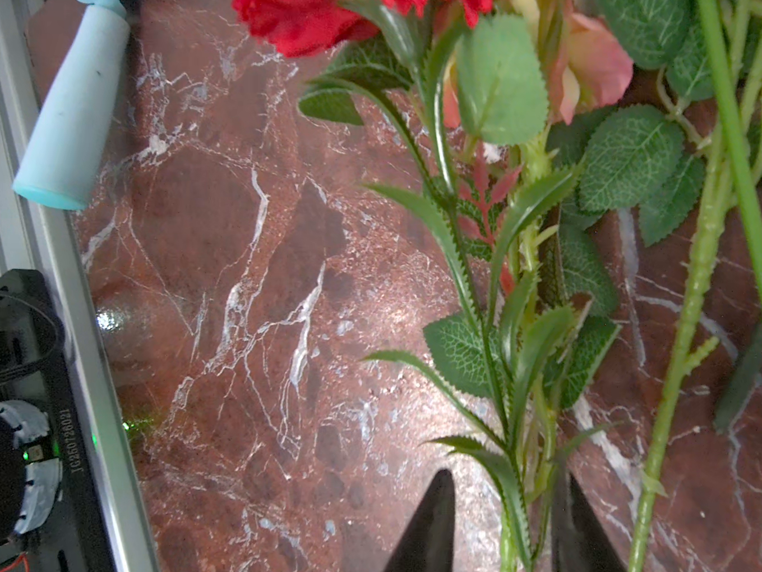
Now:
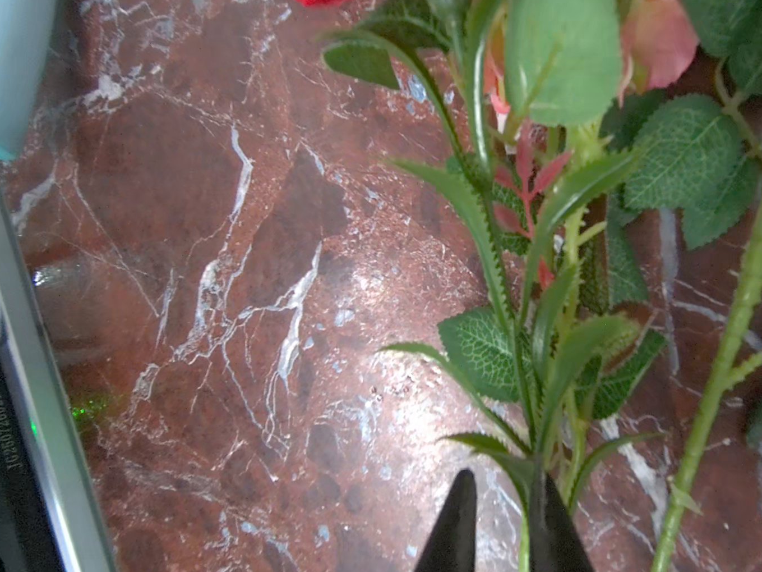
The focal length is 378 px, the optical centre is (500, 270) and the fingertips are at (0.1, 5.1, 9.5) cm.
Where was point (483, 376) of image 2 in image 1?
[464, 374]
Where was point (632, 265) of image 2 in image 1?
[594, 265]
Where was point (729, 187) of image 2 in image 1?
[679, 185]
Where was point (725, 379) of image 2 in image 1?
[682, 365]
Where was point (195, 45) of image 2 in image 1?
[223, 104]
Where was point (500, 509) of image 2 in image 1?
[487, 502]
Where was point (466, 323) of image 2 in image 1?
[448, 326]
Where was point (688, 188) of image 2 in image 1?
[636, 189]
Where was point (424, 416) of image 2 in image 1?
[415, 415]
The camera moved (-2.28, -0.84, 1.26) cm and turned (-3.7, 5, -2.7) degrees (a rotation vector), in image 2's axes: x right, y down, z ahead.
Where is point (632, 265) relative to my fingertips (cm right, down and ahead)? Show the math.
Same point in image 1: (594, 265)
Lens distortion: small
With the camera's turn undone = (594, 265) rotated by (3.7, -5, 2.7) degrees = (561, 244)
Disparity in x = 561 - 632 = -71 px
Pixels from centre = 561 - 500 = 61 px
Depth = (focal length * move right - pixels from centre * move ahead) / disparity = (378 * (-2.28) - 61 * 1.26) / (-71) = (-861.84 - 76.86) / (-71) = -938.7 / (-71) = 13.2 cm
Right of the camera = (x - centre x) * depth / focal length = (632 - 500) * 13.2 / 378 = 4.6 cm
Down from the camera = (y - centre y) * depth / focal length = (265 - 270) * 13.2 / 378 = -0.2 cm
From the fingertips = (right, down, depth) - fingertips = (4.6, -0.2, 13.2) - (0.1, 5.1, 9.5) = (4.5, -5.3, 3.7) cm
Between the fingers? no
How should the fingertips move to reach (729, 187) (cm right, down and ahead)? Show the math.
Same point in image 1: (679, 185)
Lens distortion: small
With the camera's turn undone = (679, 185) rotated by (3.7, -5, 2.7) degrees = (647, 170)
Disparity in x = 647 - 729 = -82 px
Pixels from centre = 647 - 500 = 147 px
Depth = (focal length * move right - pixels from centre * move ahead) / disparity = (378 * (-2.28) - 147 * 1.26) / (-82) = (-861.84 - 185.22) / (-82) = -1047.06 / (-82) = 12.8 cm
Right of the camera ≈ 7.8 cm
Down from the camera ≈ -2.6 cm
From the fingertips = (right, down, depth) - fingertips = (7.8, -2.6, 12.8) - (0.1, 5.1, 9.5) = (7.7, -7.7, 3.3) cm
Between the fingers? no
